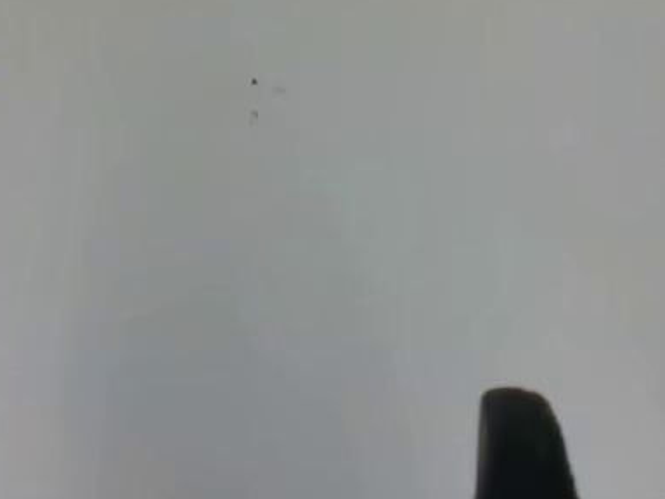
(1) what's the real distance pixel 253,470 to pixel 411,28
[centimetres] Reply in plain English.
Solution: A straight line from pixel 253,470 to pixel 411,28 would be 25.2 cm long.
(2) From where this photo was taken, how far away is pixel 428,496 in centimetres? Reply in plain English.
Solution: The distance from the camera to pixel 428,496 is 46.9 cm.
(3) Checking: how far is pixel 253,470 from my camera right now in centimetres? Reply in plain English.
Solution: Pixel 253,470 is at a depth of 47.7 cm.
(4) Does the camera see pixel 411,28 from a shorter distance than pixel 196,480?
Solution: No
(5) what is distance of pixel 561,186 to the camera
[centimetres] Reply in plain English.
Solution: Looking through the camera, pixel 561,186 is about 53.0 cm away.
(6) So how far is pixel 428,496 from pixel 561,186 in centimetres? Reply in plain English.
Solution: The 3D distance between pixel 428,496 and pixel 561,186 comes to 16.9 cm.
